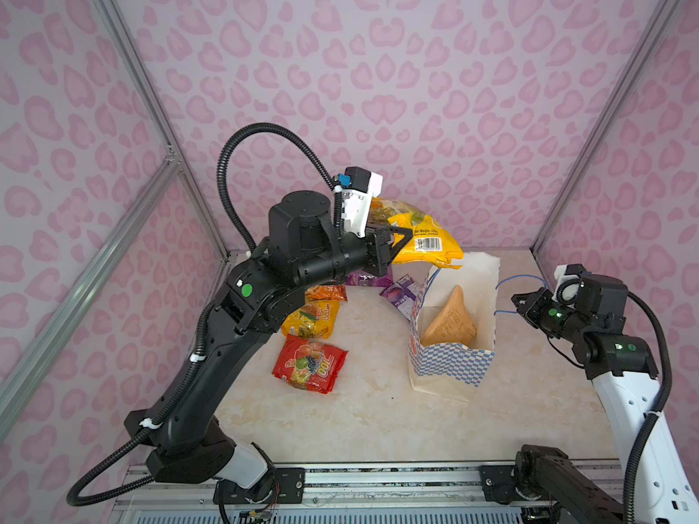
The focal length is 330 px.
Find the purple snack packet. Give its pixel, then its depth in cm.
(404, 293), 106.7 cm
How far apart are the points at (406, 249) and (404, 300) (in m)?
0.547
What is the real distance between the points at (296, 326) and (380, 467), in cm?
43.1
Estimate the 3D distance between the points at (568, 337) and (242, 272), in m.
0.549
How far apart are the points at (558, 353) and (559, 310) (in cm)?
8.0
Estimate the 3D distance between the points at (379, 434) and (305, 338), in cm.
33.2
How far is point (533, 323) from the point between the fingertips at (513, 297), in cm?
9.9
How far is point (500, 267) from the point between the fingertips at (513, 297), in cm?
10.5
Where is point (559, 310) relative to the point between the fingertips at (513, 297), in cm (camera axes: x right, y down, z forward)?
2.5, 1.7, -13.0
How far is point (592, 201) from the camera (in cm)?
97.5
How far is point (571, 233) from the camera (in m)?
1.082
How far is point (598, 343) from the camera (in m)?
0.487
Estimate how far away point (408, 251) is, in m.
0.517
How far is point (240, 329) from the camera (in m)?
0.366
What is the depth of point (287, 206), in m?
0.376
